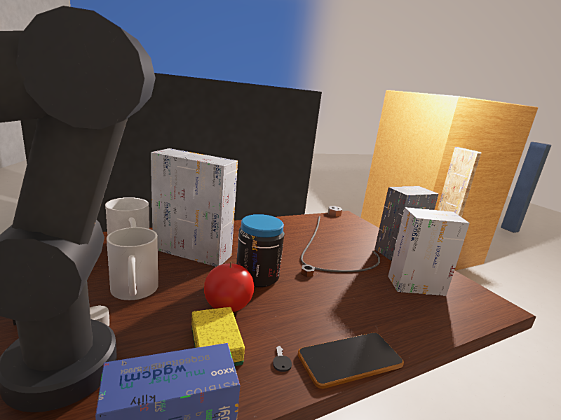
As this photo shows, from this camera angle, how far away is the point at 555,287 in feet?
7.472

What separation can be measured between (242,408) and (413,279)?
417mm

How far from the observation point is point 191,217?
676 mm

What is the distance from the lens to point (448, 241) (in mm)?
641

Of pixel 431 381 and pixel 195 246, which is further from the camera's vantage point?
pixel 431 381

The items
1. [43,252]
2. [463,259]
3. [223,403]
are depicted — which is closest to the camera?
[43,252]

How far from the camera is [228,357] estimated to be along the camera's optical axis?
0.376 metres

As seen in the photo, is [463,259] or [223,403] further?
[463,259]

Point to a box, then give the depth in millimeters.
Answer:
(193, 204), 666 millimeters

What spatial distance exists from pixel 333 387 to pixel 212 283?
0.228 m

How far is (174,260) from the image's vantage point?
699 mm

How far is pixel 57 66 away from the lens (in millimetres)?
269

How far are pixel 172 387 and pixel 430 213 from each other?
1.768 ft

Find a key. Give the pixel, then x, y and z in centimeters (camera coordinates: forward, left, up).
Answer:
[281,361], at (46.9, -0.1, -20.8)

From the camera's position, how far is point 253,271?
24.50 inches

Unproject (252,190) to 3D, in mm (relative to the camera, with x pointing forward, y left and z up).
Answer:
(1230, 102, 72)

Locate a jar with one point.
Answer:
[261, 248]

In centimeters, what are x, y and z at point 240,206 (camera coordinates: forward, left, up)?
(123.2, 14.3, 1.4)

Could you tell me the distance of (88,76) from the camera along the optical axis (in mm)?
276

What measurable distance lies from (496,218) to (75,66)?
2.656 metres
